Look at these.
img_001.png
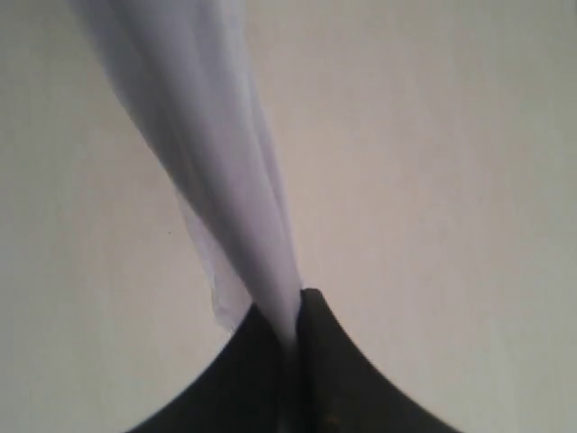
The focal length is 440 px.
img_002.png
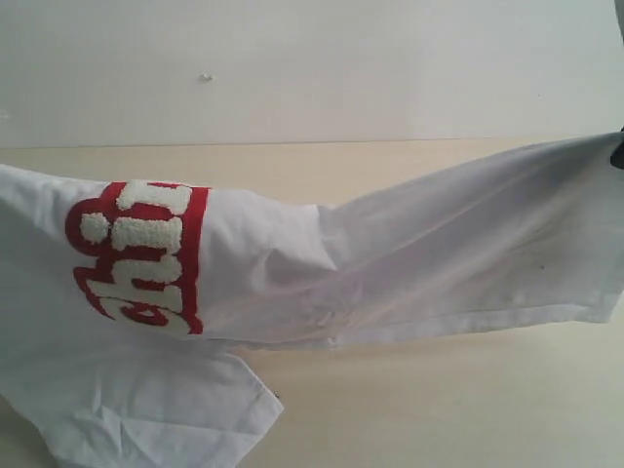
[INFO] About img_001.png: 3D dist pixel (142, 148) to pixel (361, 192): 0.19 meters
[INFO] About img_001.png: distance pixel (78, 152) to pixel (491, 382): 0.43 meters
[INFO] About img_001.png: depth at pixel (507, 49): 0.43 meters
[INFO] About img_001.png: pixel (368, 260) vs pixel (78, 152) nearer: pixel (78, 152)
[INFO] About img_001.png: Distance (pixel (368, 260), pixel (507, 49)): 0.24 meters
